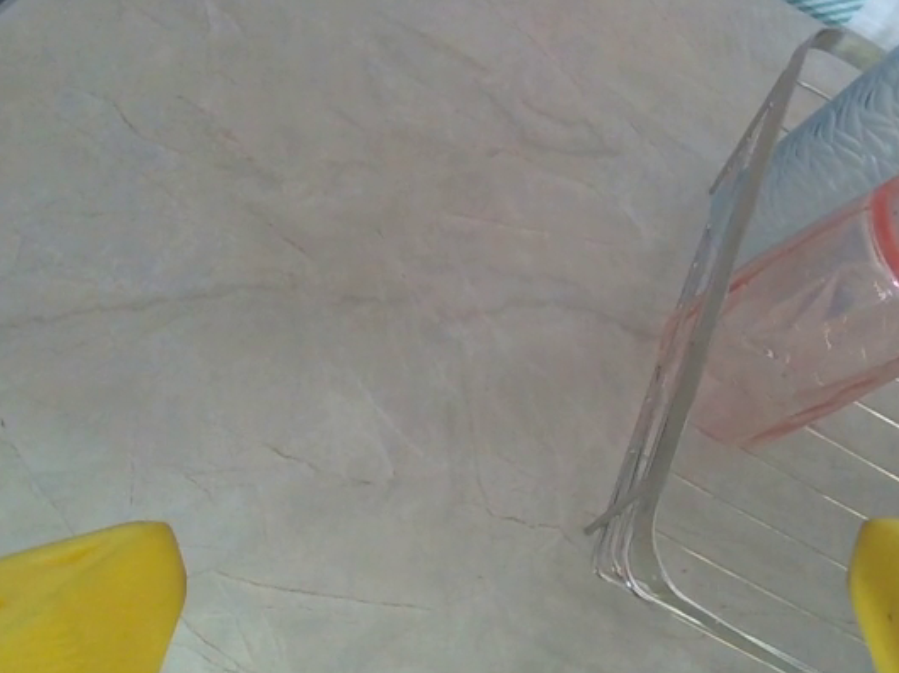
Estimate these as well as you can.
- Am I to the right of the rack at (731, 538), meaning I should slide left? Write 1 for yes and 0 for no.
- 0
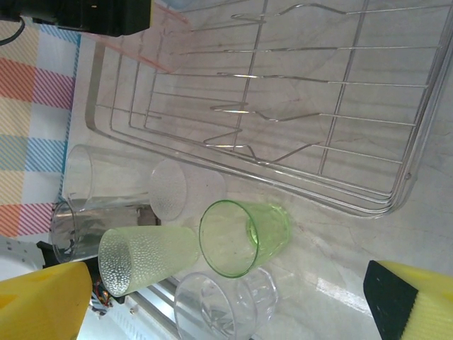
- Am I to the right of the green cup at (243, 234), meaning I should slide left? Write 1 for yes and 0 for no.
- 0
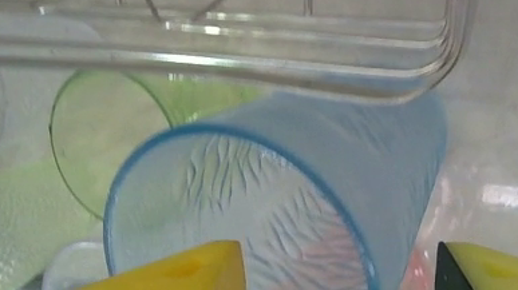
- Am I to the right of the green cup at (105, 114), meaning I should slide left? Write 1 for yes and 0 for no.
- 1
